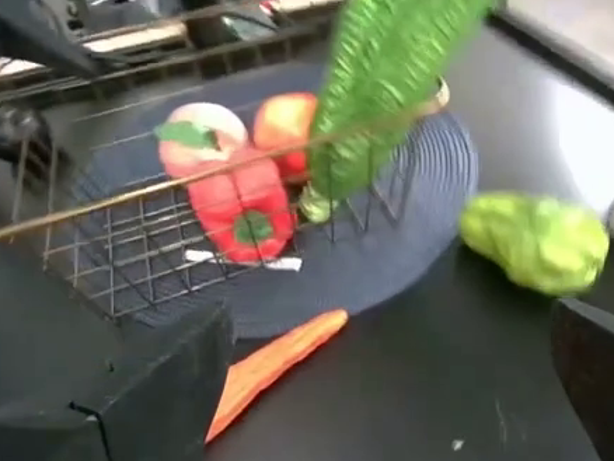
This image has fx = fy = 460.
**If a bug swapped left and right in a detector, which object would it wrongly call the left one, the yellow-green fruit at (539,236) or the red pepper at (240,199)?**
the yellow-green fruit

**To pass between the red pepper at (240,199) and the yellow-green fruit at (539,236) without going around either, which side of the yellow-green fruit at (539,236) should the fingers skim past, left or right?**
left

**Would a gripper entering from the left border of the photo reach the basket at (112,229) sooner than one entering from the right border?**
yes

